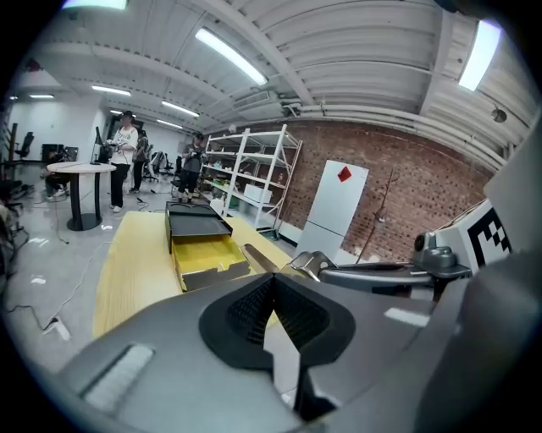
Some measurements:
> Estimate the distance from the camera to pixel [268, 231].
a: 3.58 meters b: 7.62 meters
a
> How far into the scene is pixel [240, 167], counting from the camera?
a: 4.54 meters b: 7.14 meters
a
> What is the distance between the camera and pixel [351, 144]?
a: 5.44 meters b: 11.55 meters c: 2.56 meters d: 24.53 meters
c
> Depth ordering question: pixel [378, 198] in front of pixel [281, 181] relative to the camera?
a: No b: Yes
b
